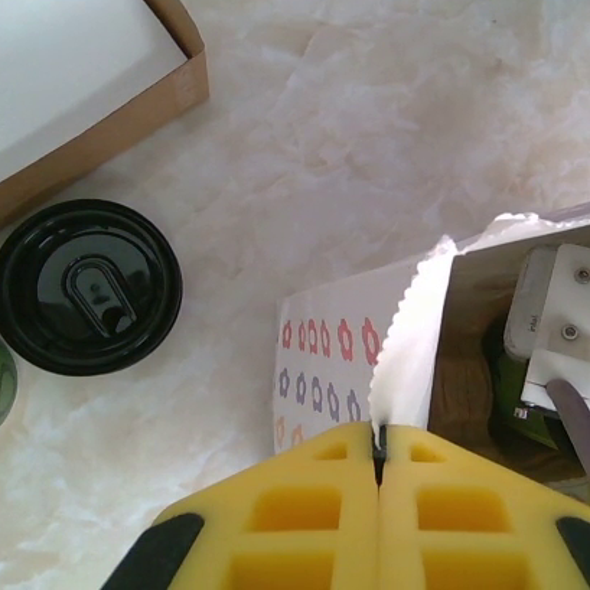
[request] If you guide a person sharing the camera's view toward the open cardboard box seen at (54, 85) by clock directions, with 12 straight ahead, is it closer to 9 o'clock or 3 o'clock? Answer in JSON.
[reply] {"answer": "9 o'clock"}
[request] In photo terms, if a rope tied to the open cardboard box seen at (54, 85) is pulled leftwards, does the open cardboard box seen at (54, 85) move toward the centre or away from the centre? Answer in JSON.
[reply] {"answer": "away from the centre"}
